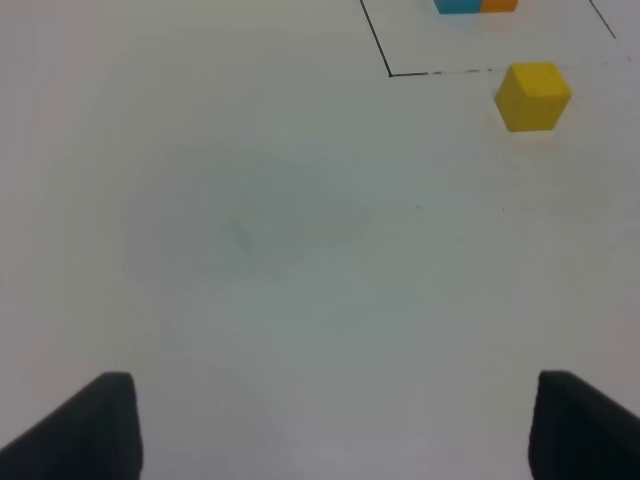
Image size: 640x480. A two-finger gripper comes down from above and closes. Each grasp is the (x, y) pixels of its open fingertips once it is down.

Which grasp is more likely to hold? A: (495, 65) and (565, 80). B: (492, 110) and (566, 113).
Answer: B

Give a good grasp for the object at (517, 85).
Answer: [[490, 100], [564, 118]]

